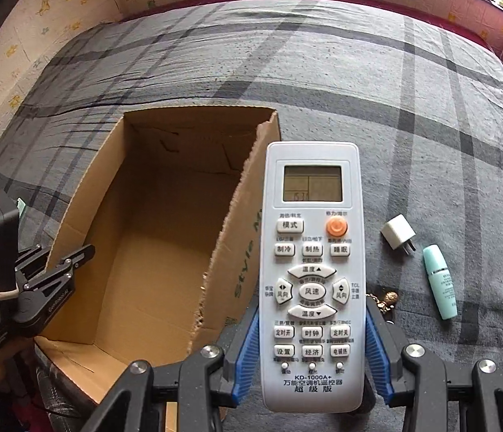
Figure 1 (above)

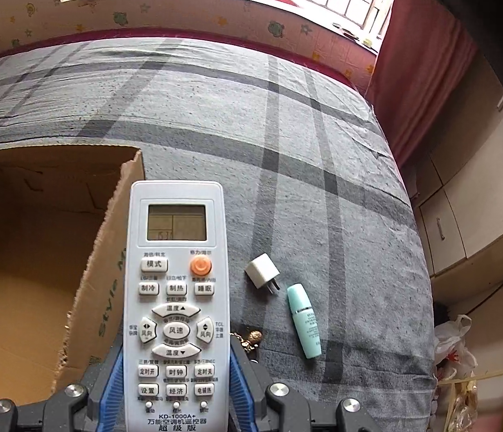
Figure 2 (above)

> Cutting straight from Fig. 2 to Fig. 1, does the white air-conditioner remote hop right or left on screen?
right
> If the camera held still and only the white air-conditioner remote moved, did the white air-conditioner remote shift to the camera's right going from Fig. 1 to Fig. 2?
no
